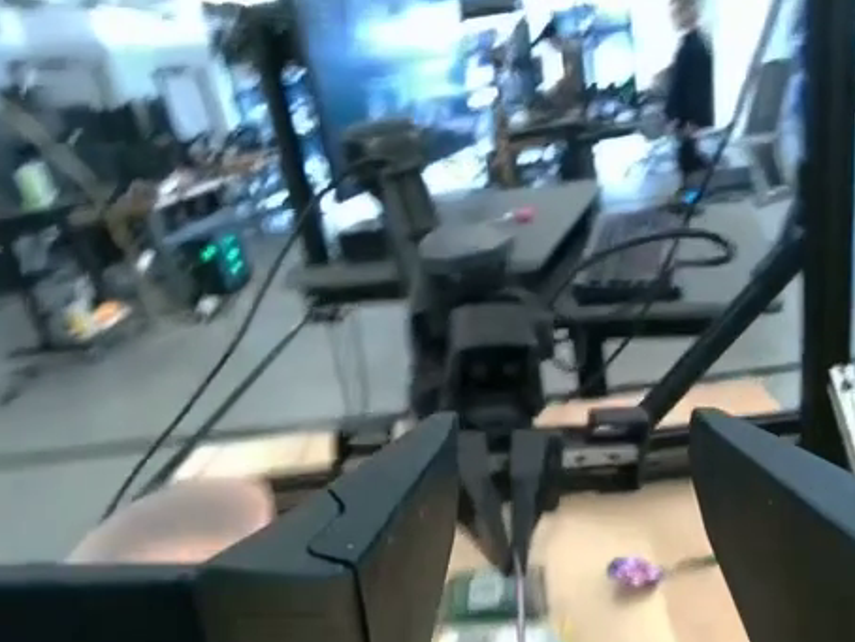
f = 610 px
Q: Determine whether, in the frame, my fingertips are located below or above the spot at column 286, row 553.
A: Above
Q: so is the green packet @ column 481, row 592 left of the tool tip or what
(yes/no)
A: Yes
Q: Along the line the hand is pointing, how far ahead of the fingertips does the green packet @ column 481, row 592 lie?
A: 0.262 m
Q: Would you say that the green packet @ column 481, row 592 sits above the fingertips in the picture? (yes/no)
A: No
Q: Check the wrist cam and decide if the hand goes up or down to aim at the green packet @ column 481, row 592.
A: Down
